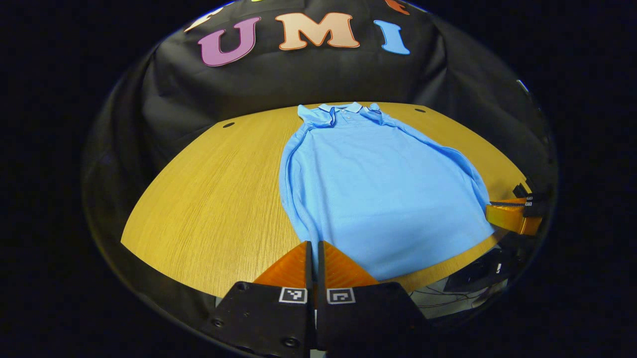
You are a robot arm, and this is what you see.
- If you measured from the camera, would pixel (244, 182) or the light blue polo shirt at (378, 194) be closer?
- the light blue polo shirt at (378, 194)
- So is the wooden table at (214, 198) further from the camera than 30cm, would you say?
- no
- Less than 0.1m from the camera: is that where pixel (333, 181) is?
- no
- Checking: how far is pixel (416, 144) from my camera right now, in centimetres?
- 28.4cm
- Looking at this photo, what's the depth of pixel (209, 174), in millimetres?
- 273mm
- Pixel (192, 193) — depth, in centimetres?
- 23.0cm
